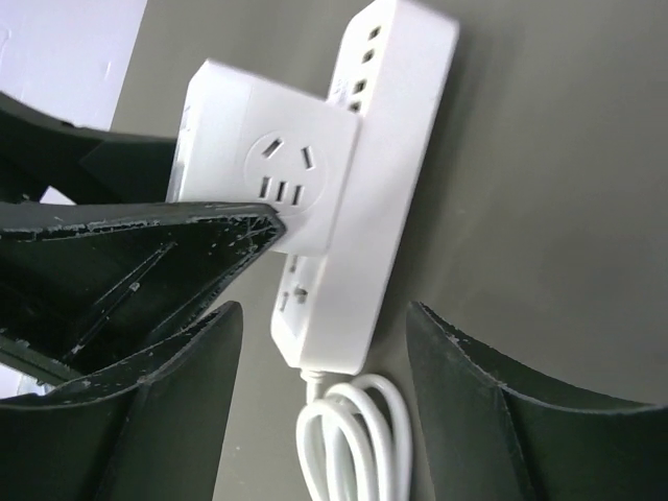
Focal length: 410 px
Along the camera's left-right direction, which way would the socket strip at (398, 46) have to move to get closer to the white plastic plug at (263, 141): left or right?
A: right
B: left
=> B
If the socket strip at (398, 46) were pushed toward the right edge of the photo, would it get horizontally farther from the white plastic plug at (263, 141)?
A: no
B: yes
=> B
